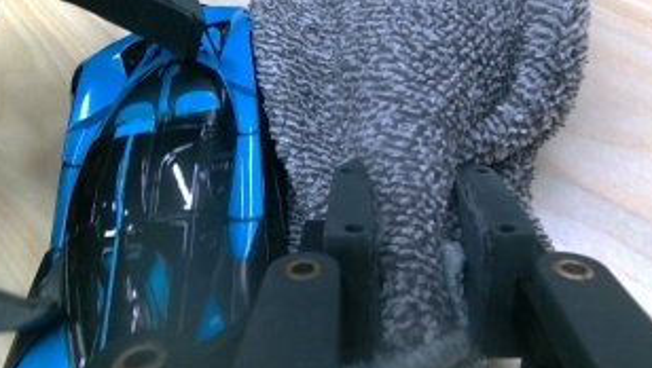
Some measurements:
How far from the camera would you say the point at <401, 34> is (centimetres)?
Answer:
8.8cm
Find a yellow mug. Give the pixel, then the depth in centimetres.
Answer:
I can't answer that: there isn't a yellow mug in the photo.
Is there a grey cloth in this image?
Answer:
yes
Between the point at <3, 350> and the point at <394, 244>, what's the distance (centimetres)?
Answer:
14.0cm
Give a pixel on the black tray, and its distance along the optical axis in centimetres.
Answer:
No black tray in view, so I can't say.
